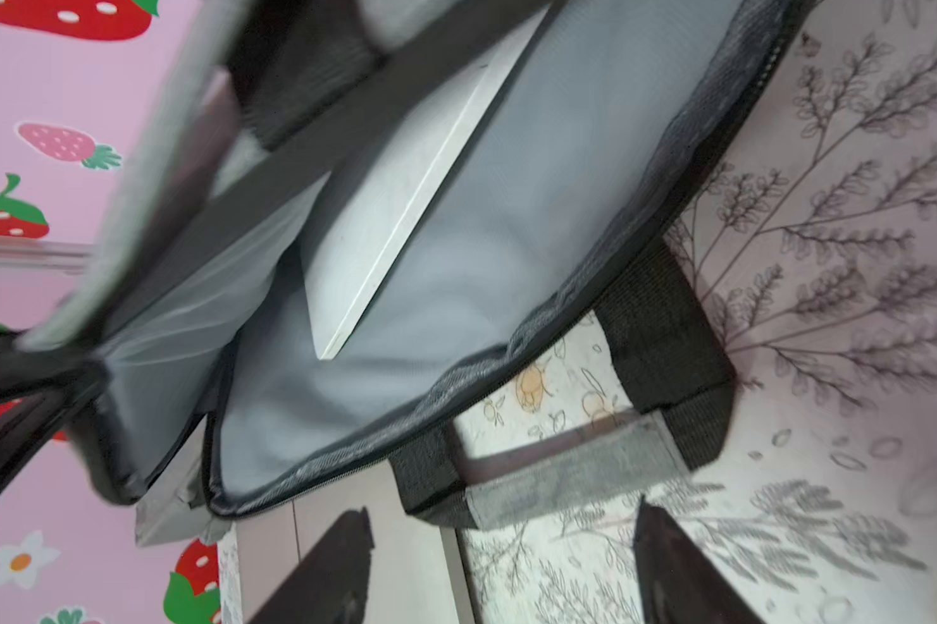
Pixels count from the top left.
On which side of the gripper's jaws does the strap @ [598, 461] appear in the photo, left or right?
right
What horizontal direction, left or right, takes the bag @ [341, 21] to the strap @ [598, 461] in this picture?
right
To reach the bag @ [341, 21] in this image, which way should the strap @ [598, 461] go vertically?
up
Which is it for the strap @ [598, 461] to reach the bag @ [341, 21]: farther from the camera, or closer to it?
closer
